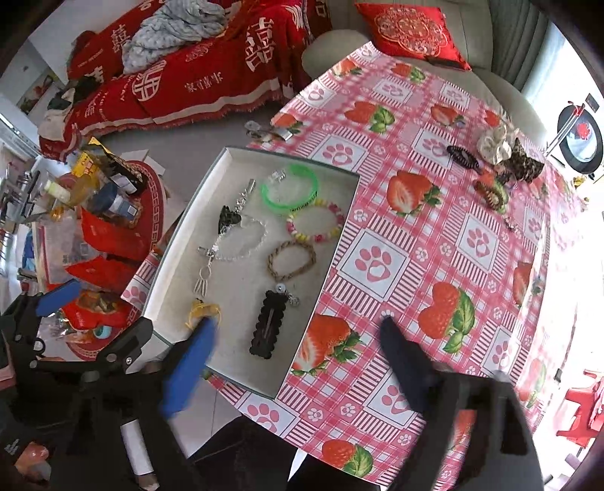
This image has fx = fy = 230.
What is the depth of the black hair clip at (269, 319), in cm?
27.9
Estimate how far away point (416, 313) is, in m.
0.256
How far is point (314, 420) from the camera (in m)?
0.237
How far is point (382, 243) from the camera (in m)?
0.285
